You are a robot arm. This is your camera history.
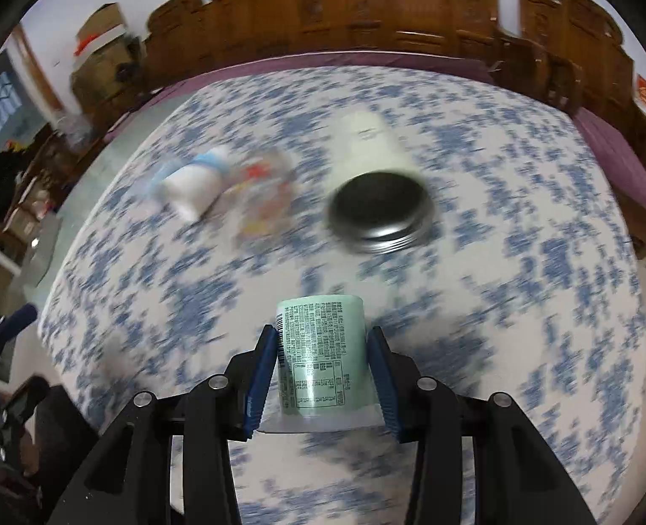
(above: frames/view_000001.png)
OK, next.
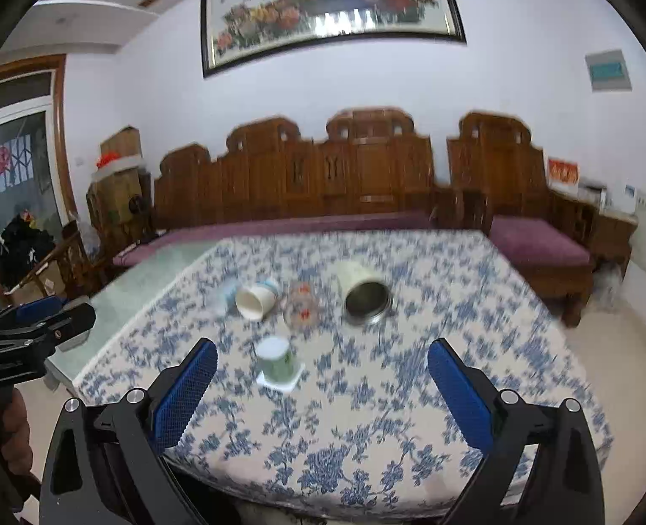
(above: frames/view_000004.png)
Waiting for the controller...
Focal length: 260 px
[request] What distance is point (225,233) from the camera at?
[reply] Roughly 153.1 centimeters.
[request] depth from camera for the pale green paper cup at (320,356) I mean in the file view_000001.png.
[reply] It's roughly 10.7 centimeters from the lens.
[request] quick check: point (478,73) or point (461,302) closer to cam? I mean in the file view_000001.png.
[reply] That's point (461,302).
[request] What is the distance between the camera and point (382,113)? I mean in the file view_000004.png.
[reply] Roughly 134.1 centimeters.
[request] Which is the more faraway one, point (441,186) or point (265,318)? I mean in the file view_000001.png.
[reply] That would be point (441,186).
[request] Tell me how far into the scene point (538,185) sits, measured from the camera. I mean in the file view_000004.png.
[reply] Roughly 116.6 centimeters from the viewpoint.
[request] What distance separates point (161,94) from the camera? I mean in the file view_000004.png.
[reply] It's roughly 154.2 centimeters from the lens.
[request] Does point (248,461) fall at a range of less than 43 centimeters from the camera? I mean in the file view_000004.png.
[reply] Yes
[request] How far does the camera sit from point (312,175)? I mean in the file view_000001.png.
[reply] Maybe 29.7 centimeters.
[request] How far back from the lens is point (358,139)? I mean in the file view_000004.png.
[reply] 142.5 centimeters from the camera.
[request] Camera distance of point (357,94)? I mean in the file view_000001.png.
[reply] That's 39.5 centimeters.
